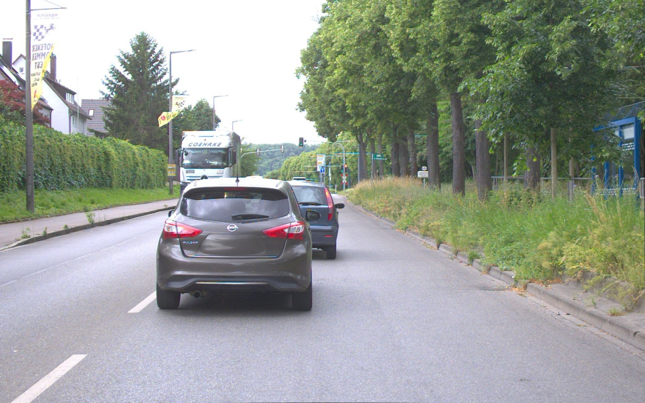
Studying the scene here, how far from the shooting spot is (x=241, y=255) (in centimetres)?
1242

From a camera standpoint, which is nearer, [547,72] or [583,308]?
[583,308]

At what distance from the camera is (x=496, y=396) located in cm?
833

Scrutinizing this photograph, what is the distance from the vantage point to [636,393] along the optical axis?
8500 mm

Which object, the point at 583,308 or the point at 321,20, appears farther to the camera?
the point at 321,20

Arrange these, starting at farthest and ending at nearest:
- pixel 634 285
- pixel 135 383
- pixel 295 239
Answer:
pixel 634 285, pixel 295 239, pixel 135 383

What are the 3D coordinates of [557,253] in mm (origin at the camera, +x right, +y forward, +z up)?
(3239, 15726, -760)

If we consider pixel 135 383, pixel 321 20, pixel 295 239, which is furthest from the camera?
pixel 321 20

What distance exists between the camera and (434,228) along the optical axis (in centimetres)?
2911

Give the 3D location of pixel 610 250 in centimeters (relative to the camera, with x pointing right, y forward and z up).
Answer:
(350, 1389, -63)

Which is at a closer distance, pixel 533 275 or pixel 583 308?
pixel 583 308

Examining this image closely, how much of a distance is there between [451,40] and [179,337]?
19804 millimetres

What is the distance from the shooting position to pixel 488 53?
2922cm

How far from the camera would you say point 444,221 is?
93.2 feet

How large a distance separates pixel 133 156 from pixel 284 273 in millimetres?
63026

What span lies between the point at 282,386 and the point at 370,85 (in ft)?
154

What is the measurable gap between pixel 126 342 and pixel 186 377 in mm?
2009

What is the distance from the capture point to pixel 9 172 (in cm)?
4394

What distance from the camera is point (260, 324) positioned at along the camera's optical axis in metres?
12.2

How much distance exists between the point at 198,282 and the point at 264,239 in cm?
84

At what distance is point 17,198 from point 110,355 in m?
33.7

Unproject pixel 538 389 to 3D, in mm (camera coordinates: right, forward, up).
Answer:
(1631, 8625, -1428)

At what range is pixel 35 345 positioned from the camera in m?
10.6
